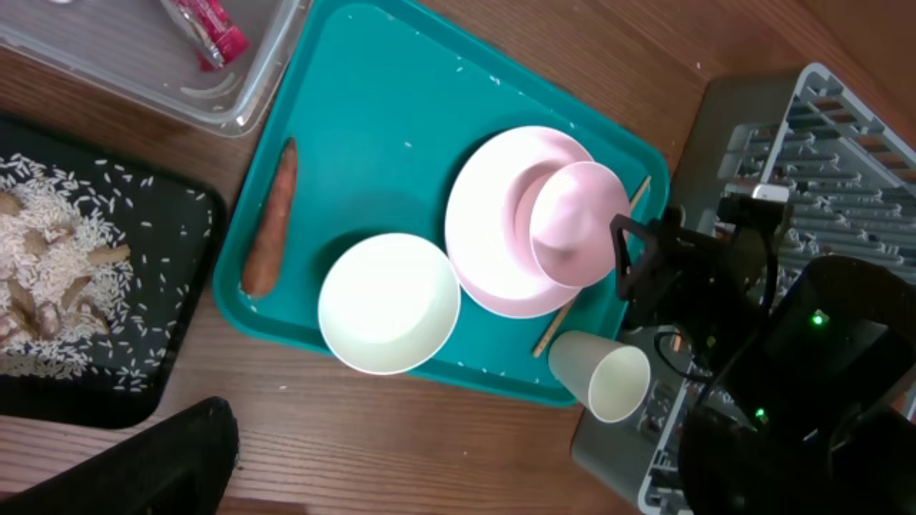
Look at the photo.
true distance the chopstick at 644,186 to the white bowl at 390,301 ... 12.5 inches
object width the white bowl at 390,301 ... 4.7 inches
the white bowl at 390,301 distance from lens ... 16.0 inches
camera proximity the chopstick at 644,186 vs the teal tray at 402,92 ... the teal tray
